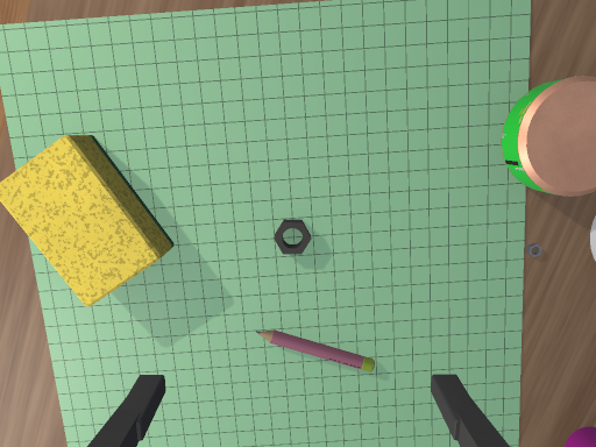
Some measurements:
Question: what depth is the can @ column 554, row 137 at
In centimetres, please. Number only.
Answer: 32.0

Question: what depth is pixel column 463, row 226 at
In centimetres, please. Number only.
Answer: 36.8

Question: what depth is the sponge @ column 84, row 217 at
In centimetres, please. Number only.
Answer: 32.4

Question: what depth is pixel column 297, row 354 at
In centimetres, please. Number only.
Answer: 38.9

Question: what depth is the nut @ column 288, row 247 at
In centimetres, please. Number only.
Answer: 35.8

